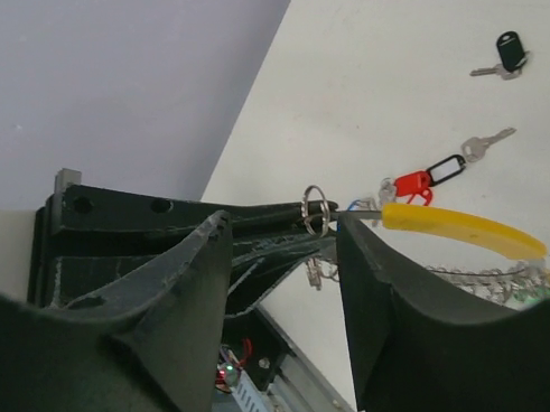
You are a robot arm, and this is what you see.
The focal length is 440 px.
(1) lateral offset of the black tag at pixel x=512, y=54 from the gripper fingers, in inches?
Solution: right 8.7in
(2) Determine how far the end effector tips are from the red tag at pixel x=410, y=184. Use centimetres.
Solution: 34.3cm
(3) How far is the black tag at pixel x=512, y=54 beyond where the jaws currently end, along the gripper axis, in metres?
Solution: 0.276m
